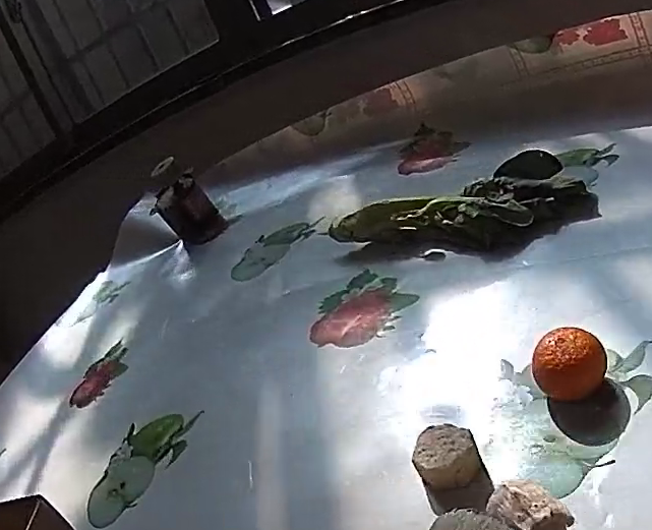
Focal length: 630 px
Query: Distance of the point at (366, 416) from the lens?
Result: Roughly 30 centimeters.
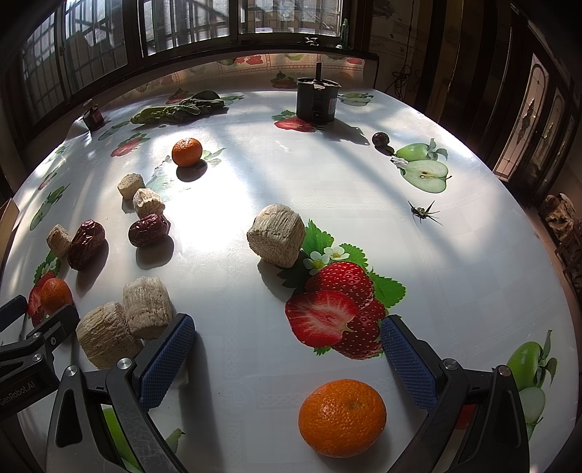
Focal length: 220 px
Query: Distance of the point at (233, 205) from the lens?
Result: Roughly 17 centimeters.
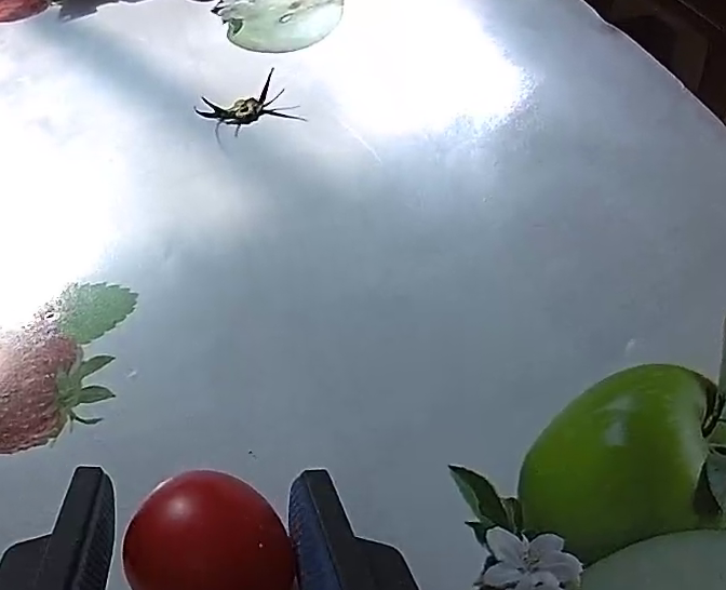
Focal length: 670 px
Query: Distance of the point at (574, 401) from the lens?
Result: Roughly 14 centimeters.
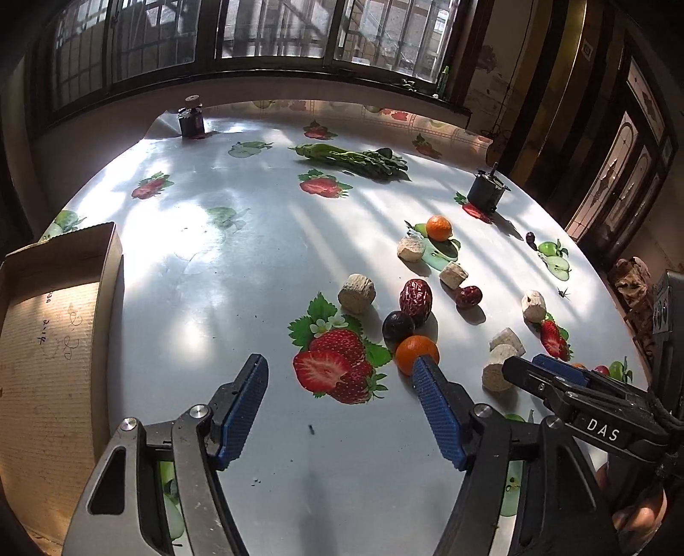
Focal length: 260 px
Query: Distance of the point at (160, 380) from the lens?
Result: Roughly 15 centimeters.
